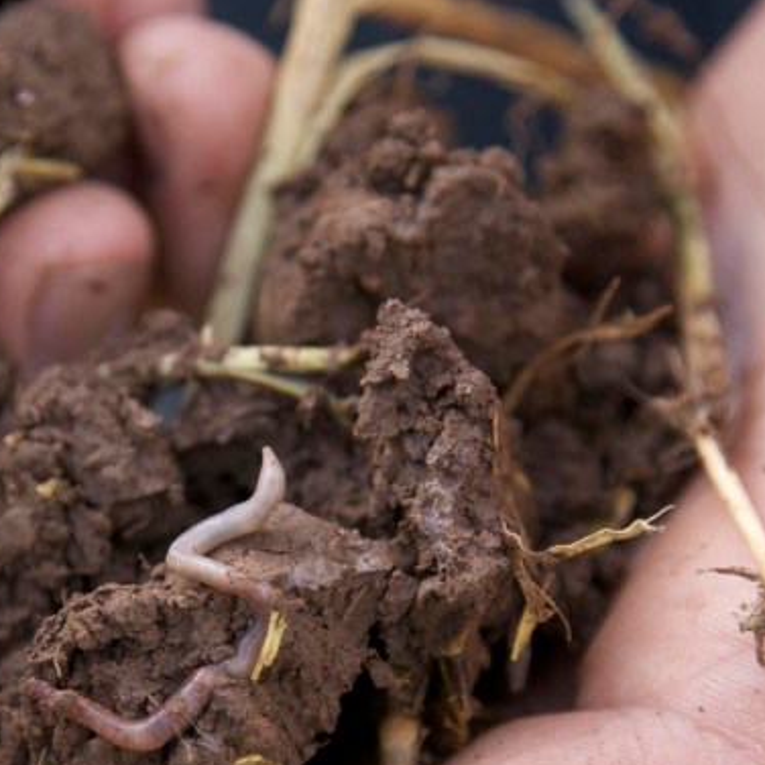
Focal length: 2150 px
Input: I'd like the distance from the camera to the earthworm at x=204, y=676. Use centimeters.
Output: 19.6 cm.
